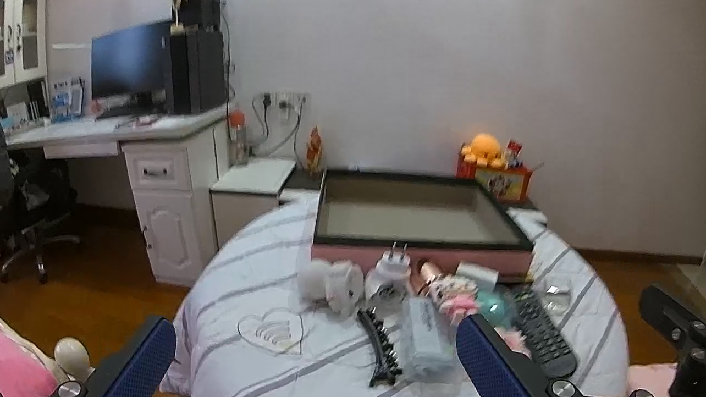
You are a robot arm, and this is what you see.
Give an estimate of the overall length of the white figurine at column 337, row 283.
6.9 centimeters.
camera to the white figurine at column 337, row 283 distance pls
33.5 centimeters.
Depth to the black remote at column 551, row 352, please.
25.5 centimeters.
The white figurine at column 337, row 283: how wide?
4.3 centimeters.
